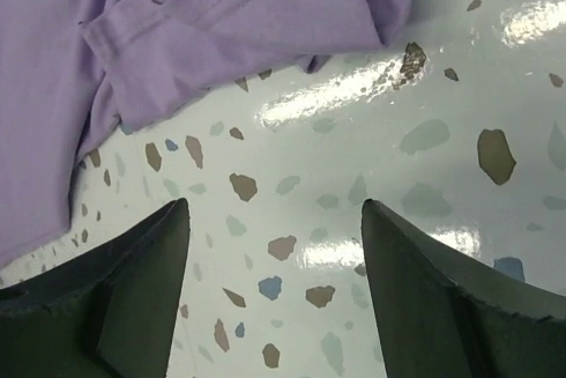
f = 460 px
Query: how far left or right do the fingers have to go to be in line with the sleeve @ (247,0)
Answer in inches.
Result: Left by 0.4 inches
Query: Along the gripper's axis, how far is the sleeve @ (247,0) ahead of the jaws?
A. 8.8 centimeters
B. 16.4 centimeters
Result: A.
